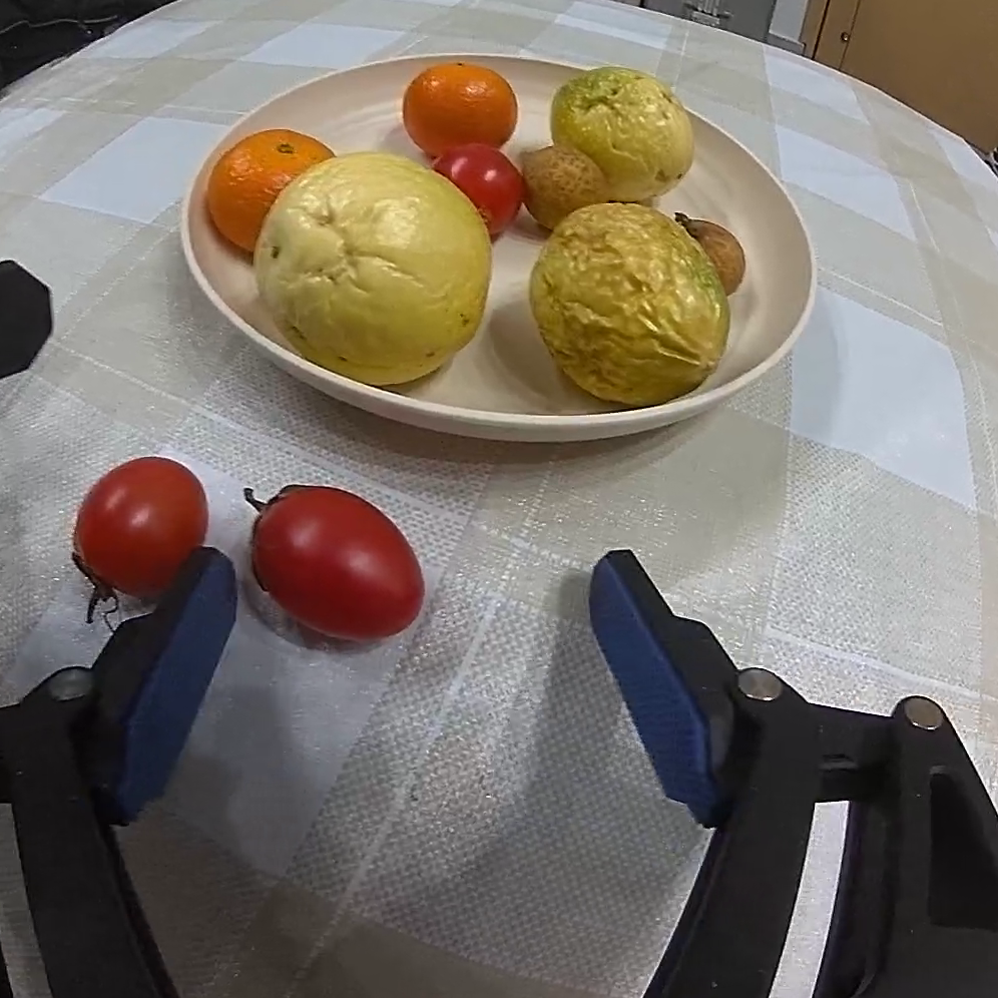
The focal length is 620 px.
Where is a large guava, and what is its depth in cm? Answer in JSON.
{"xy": [373, 269], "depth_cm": 12.2}
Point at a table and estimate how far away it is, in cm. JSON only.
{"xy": [885, 516], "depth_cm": 13.4}
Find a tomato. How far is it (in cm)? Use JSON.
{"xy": [483, 182], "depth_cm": 17.8}
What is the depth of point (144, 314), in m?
0.177
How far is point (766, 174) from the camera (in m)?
0.188
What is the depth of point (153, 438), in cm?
15.0
